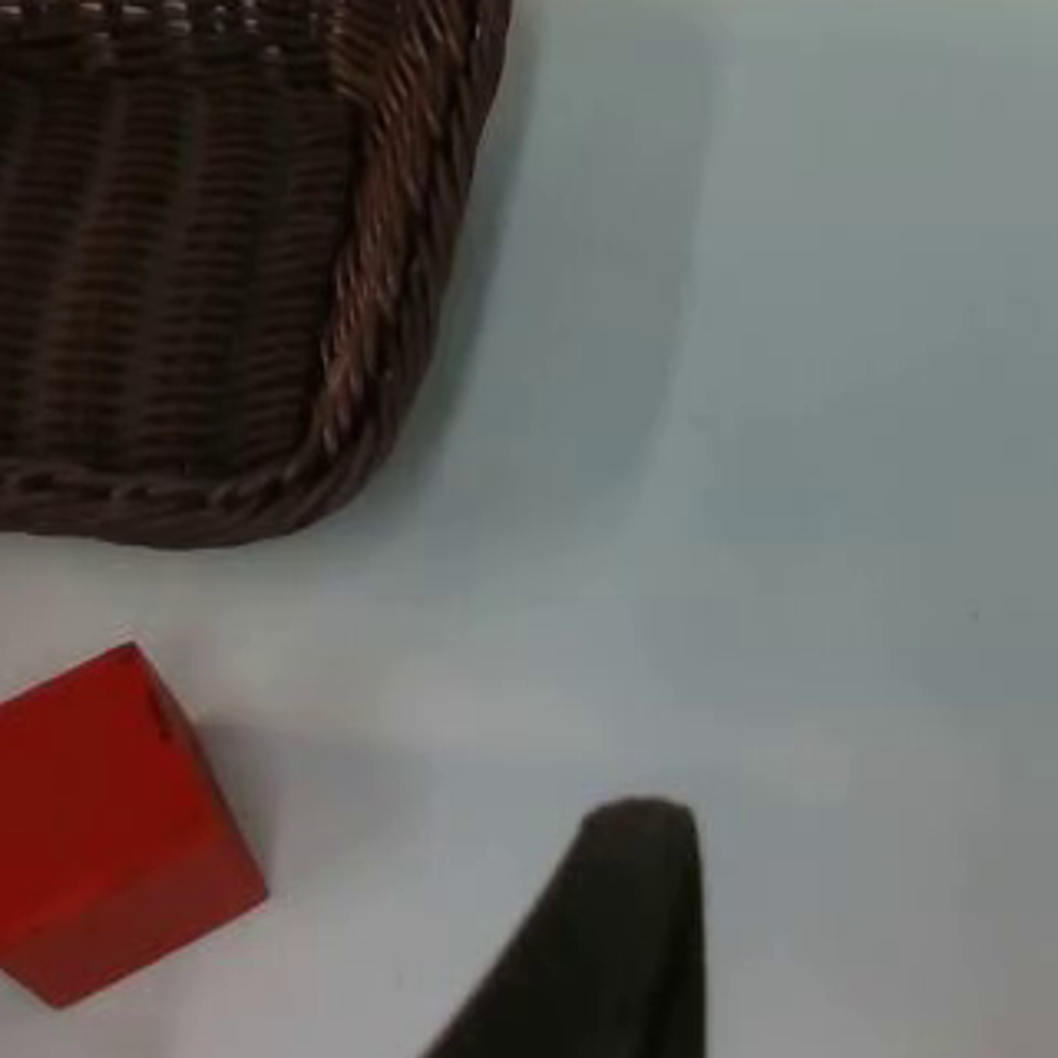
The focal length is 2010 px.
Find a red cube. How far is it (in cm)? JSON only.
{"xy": [84, 818], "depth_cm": 40.8}
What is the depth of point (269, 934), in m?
0.444
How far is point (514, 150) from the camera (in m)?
0.556
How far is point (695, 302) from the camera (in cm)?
52.9
